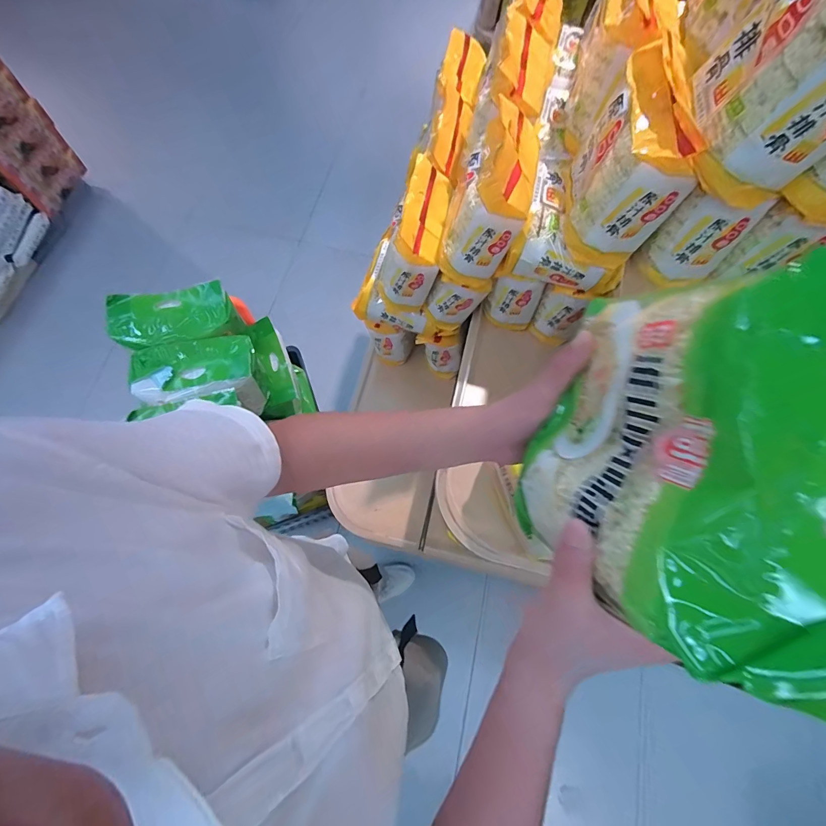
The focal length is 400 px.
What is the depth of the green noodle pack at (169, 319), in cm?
76.3
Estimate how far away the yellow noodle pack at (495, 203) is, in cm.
62.7
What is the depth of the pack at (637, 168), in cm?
52.8
